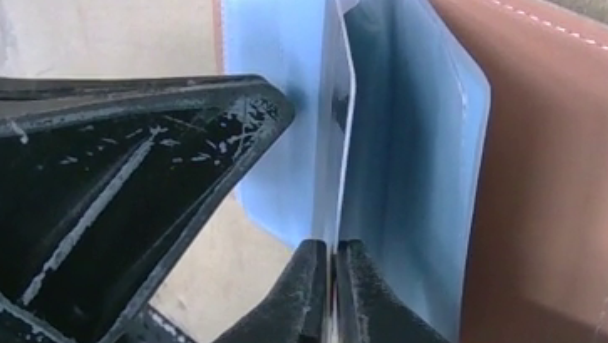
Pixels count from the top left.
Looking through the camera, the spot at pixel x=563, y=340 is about 13.8 cm away.
